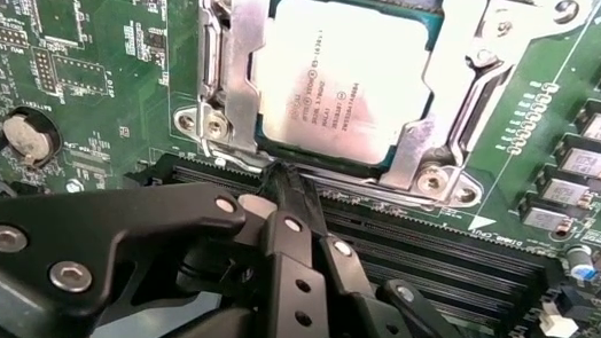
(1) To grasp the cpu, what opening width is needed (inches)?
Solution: 1.9 in
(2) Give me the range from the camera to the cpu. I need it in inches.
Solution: 4.8 in
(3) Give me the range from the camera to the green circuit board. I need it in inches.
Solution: 6.2 in
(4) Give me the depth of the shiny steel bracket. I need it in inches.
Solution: 5.2 in
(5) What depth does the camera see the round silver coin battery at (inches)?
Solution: 6.9 in
